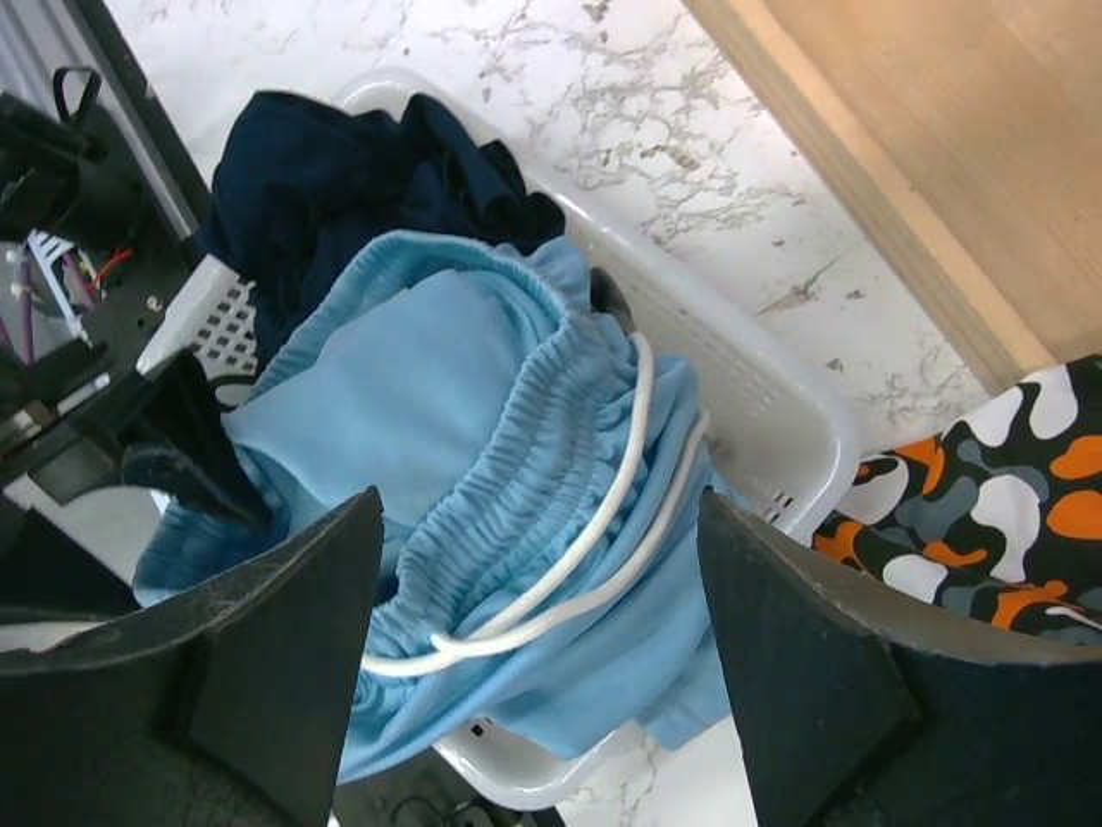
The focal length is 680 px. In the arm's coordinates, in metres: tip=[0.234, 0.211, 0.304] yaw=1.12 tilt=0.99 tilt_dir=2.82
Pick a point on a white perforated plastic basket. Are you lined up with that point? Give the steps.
White perforated plastic basket: at (758, 405)
Where the gripper would land if lowered vertically: (598, 501)
Gap right in the image ≈ 0.071 m
Gap up in the image ≈ 0.048 m
Image right, in the arm's axes = (cos(yaw), sin(yaw)) = (cos(1.12), sin(1.12)) = (0.436, 0.900)
Image up, in the arm's axes = (-sin(yaw), cos(yaw)) = (-0.900, 0.436)
Move = gap right × image right + gap up × image up = 0.071 × (0.436, 0.900) + 0.048 × (-0.900, 0.436) = (-0.012, 0.085) m
New position = tip + move = (0.234, 0.211) + (-0.012, 0.085) = (0.222, 0.296) m
Distance to move = √((-0.012)² + 0.085²) = 0.086 m
Lined up (within 0.02 m)? 0.086 ≥ 0.02, so no
